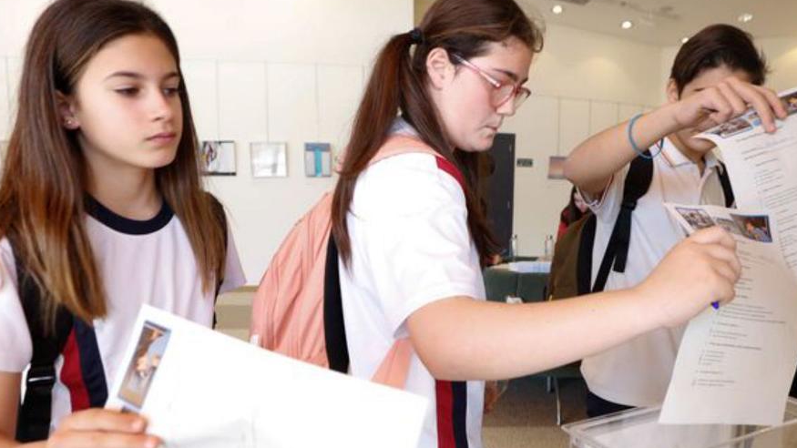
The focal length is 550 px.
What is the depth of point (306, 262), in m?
0.84
